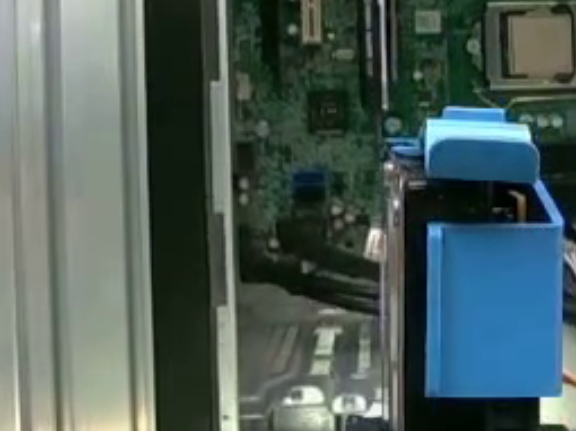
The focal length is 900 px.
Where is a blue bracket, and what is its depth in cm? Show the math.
Pixel: (495, 271)
Edges: (429, 254), (562, 253)
Apparent size = sqrt((562 - 429)^2 + (254 - 253)^2) = 133 px
True size ≈ 2.0 cm
Distance = focal length * true size / apparent size = 900 * 2.0 / 133 = 13.5 cm
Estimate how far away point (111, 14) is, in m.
0.468
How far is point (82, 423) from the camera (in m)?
0.461
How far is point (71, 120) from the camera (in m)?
0.465
